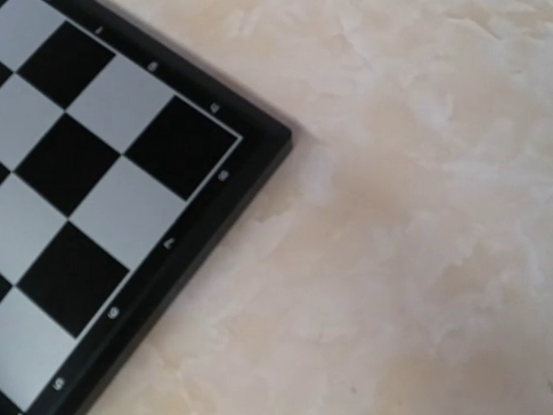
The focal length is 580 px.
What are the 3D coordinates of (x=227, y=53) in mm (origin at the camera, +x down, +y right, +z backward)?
(-67, -22, -248)

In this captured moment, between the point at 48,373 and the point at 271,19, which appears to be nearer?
the point at 48,373

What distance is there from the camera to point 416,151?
9.25 inches

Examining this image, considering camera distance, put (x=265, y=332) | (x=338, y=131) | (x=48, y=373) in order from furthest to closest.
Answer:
(x=338, y=131) > (x=265, y=332) > (x=48, y=373)

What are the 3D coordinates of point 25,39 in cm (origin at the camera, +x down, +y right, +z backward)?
(-7.1, -10.8, -23.2)

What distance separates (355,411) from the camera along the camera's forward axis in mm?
206

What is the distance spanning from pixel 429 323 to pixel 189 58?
14.8 cm

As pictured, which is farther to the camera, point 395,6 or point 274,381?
point 395,6

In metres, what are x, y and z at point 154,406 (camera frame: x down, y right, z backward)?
(0.073, -0.045, -0.207)

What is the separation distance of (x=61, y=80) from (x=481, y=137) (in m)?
0.176

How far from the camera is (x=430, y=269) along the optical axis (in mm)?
221

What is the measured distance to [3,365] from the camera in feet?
0.637

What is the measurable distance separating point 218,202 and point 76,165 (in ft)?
0.186

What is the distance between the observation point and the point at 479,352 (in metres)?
0.211

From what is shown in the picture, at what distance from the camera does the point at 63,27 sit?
0.766 ft

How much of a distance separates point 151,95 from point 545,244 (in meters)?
0.170

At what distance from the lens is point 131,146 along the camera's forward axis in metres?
0.218

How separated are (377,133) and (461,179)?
0.128 ft

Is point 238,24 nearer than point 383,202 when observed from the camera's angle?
No

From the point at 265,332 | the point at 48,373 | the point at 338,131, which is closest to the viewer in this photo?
the point at 48,373

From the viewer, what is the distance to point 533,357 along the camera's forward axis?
210mm

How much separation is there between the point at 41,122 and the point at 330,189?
0.387 ft

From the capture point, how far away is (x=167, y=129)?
220 millimetres
